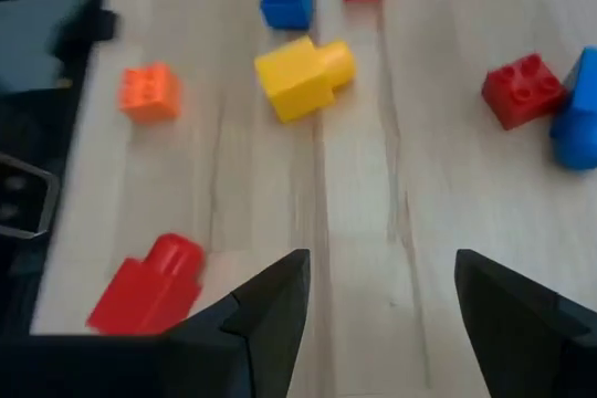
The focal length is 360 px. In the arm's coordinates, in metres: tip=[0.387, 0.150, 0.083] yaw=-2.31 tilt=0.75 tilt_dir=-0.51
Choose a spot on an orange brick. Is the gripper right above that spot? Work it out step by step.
Orange brick: at (148, 91)
Where the gripper would land: (403, 294)
Gap right in the image ~ -0.160 m
Gap up in the image ~ 0.131 m
Image right, in the arm's axes = (cos(yaw), sin(yaw)) = (cos(-2.31), sin(-2.31)) = (-0.674, -0.739)
Image up, in the arm's axes = (-sin(yaw), cos(yaw)) = (0.739, -0.674)
Move = gap right * image right + gap up * image up = -0.160 * (-0.674, -0.739) + 0.131 * (0.739, -0.674) = (0.205, 0.030) m
New position = tip + move = (0.387, 0.150) + (0.205, 0.030) = (0.592, 0.180) m
Length of the move = sqrt(0.205**2 + 0.030**2) = 0.207 m
Lined up (within 0.02 m)? 0.207 >= 0.02, so no
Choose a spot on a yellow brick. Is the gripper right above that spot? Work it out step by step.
Yellow brick: at (303, 76)
Where the gripper would land: (403, 294)
Gap right in the image ~ -0.050 m
Gap up in the image ~ 0.121 m
Image right, in the arm's axes = (cos(yaw), sin(yaw)) = (cos(-2.31), sin(-2.31)) = (-0.674, -0.739)
Image up, in the arm's axes = (-sin(yaw), cos(yaw)) = (0.739, -0.674)
Move = gap right * image right + gap up * image up = -0.050 * (-0.674, -0.739) + 0.121 * (0.739, -0.674) = (0.123, -0.045) m
New position = tip + move = (0.387, 0.150) + (0.123, -0.045) = (0.510, 0.105) m
Length of the move = sqrt(0.123**2 + (-0.045)**2) = 0.131 m
Lined up (within 0.02 m)? 0.131 >= 0.02, so no
